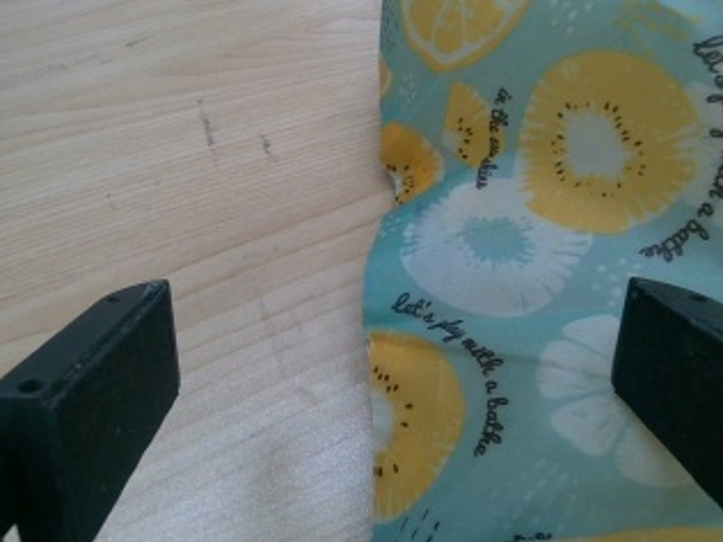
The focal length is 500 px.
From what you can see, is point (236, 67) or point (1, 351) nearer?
point (1, 351)

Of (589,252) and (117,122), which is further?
(117,122)

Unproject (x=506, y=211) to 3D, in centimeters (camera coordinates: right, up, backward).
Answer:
(4.0, 1.6, -13.9)

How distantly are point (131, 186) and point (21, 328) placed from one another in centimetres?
6.4

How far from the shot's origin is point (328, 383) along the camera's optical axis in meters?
0.15

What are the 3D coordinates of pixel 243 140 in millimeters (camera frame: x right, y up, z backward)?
(-48, 53, -198)

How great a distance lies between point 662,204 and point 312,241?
10.3 cm

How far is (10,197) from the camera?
185 millimetres

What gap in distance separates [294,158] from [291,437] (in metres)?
0.11

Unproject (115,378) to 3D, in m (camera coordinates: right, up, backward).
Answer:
(-0.036, -0.016, -0.070)

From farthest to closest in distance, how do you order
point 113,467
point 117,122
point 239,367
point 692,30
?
1. point 117,122
2. point 239,367
3. point 692,30
4. point 113,467

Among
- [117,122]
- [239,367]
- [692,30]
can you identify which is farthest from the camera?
[117,122]

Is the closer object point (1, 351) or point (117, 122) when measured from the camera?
point (1, 351)

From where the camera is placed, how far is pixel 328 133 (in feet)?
0.65

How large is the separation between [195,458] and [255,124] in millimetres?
131

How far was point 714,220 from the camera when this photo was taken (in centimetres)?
11.6

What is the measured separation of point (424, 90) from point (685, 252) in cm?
8.8

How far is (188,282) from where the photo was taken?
0.17 metres

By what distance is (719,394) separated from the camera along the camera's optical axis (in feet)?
0.24

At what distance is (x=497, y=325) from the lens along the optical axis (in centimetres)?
12.5

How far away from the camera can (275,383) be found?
5.79 inches

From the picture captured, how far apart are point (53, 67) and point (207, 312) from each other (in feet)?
0.52

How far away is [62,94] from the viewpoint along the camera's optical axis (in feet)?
0.70
